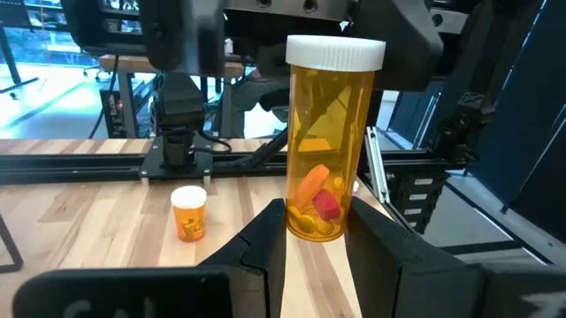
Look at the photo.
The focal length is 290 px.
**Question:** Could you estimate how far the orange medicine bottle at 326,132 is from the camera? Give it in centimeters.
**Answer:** 8.2 centimeters.

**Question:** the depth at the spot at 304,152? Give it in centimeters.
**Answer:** 8.6 centimeters.

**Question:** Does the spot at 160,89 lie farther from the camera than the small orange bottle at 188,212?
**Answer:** Yes.

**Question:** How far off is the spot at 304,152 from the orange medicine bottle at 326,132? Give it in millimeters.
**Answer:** 9 millimeters.

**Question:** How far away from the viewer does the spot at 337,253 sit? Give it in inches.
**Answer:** 15.9 inches.

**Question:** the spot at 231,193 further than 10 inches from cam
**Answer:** Yes.

